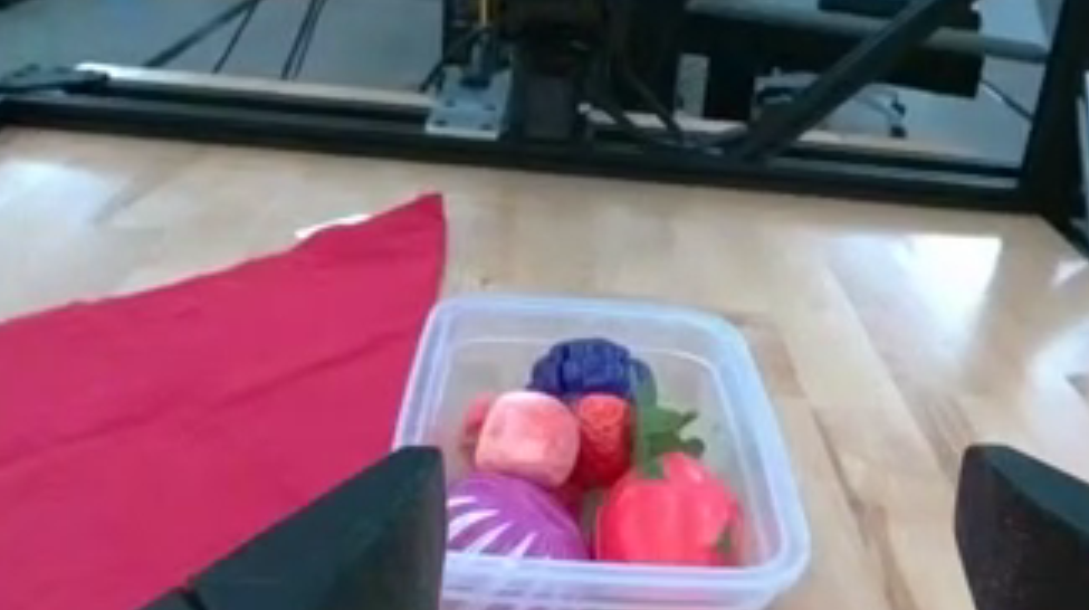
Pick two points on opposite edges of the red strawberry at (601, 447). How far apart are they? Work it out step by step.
Physical size ~ 3.0 cm
Opposite edges: (601, 397), (601, 487)
Apparent size = 487 - 397 = 90 px
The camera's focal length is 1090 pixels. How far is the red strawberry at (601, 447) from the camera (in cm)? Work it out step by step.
Depth = focal length * physical size / apparent size = 1090 * 3.0 / 90 = 36.3 cm
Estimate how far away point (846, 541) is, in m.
0.398
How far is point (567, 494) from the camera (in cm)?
34.8
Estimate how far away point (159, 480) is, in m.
0.384
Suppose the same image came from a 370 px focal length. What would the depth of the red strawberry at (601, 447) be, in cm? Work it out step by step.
Depth = focal length * physical size / apparent size = 370 * 3.0 / 90 = 12.3 cm
